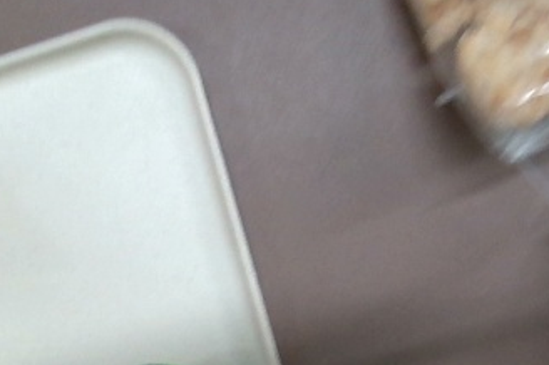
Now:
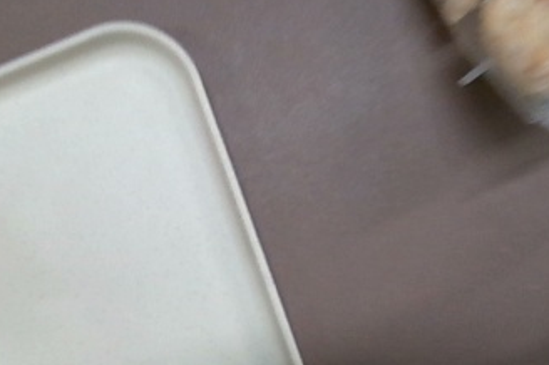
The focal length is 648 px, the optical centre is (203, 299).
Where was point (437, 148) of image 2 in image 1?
[410, 159]
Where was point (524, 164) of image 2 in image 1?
[486, 180]
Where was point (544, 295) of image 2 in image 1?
[493, 298]
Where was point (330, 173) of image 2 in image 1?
[312, 174]
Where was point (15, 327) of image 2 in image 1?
[15, 294]
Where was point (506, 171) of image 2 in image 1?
[470, 185]
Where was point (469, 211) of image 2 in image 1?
[434, 219]
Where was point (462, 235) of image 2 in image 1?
[426, 239]
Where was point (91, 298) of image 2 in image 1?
[86, 273]
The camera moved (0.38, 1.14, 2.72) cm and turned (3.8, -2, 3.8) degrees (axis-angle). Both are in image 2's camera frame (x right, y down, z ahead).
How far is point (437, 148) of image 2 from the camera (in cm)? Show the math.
Match in image 1: (410, 159)
Lens distortion: small
Without the rotation = (410, 159) rotated by (-3.8, 2, -3.8) degrees = (424, 188)
Disparity in y = 188 − 148 = 40 px
Pixels from centre = 188 − 299 = -111 px
Depth = (focal length × move down − pixels from centre × move ahead) ÷ disparity = (648 × 1.14 − (-111) × 2.72) ÷ 40 = (738.72 − (-301.92)) ÷ 40 = 1040.64 ÷ 40 = 26.0 cm
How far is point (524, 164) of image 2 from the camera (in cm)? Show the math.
Match in image 1: (486, 180)
Lens distortion: small
Without the rotation = (486, 180) rotated by (-3.8, 2, -3.8) degrees = (503, 203)
Disparity in y = 203 − 164 = 39 px
Pixels from centre = 203 − 299 = -96 px
Depth = (focal length × move down − pixels from centre × move ahead) ÷ disparity = (648 × 1.14 − (-96) × 2.72) ÷ 39 = (738.72 − (-261.12)) ÷ 39 = 999.84 ÷ 39 = 25.6 cm
